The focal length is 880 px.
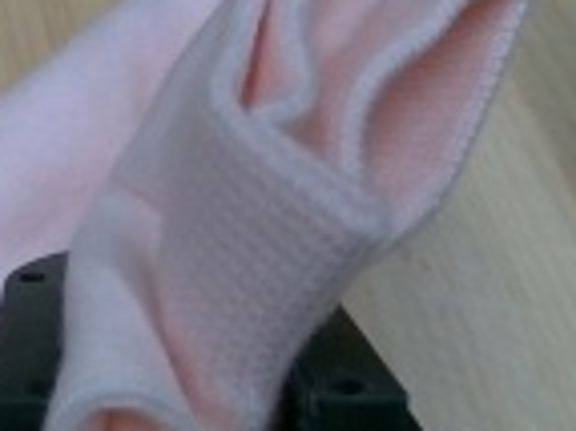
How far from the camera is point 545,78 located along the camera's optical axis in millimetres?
151

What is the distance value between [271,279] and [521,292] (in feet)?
0.217

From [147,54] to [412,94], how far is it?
0.043m

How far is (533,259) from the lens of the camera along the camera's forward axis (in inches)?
5.30

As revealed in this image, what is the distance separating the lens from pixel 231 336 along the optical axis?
0.257 feet

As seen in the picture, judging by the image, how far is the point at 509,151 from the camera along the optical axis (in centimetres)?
14.3

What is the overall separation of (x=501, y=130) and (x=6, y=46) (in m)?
0.078

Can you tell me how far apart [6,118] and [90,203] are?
0.017 meters

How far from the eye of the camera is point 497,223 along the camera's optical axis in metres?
0.136

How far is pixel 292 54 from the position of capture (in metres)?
0.081

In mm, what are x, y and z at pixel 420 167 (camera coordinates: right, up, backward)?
(11, 4, -84)

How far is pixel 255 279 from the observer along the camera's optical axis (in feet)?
0.248

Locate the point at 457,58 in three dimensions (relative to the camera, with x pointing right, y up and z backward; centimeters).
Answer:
(1.5, 1.4, -8.6)

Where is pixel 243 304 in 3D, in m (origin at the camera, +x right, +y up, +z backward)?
(-0.004, -0.008, -0.077)

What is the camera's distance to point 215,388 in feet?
0.262

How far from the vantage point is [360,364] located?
0.082 metres
